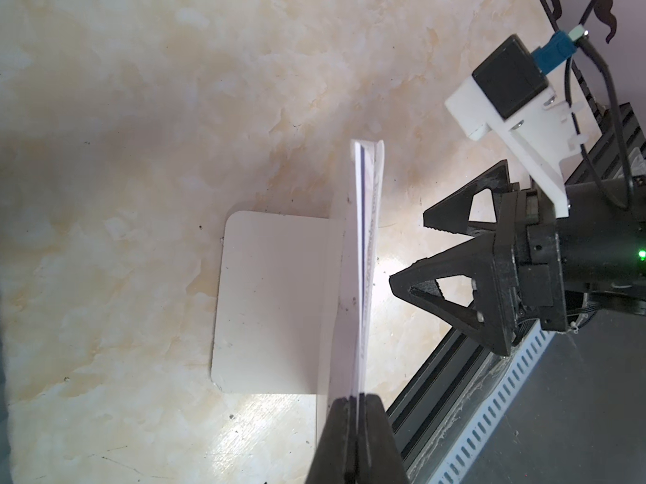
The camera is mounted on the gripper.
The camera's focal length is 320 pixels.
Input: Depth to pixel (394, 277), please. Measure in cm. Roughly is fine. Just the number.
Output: 21
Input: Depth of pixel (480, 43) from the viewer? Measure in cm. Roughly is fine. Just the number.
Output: 38
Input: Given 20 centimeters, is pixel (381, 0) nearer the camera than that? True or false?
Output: false
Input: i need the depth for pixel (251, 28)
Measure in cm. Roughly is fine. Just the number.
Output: 30
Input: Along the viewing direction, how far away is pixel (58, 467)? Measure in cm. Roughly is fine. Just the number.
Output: 26
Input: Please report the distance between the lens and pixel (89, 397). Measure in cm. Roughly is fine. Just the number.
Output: 26
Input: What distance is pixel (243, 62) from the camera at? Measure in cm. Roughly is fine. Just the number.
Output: 30
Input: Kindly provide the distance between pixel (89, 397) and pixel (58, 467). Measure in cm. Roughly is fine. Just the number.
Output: 5
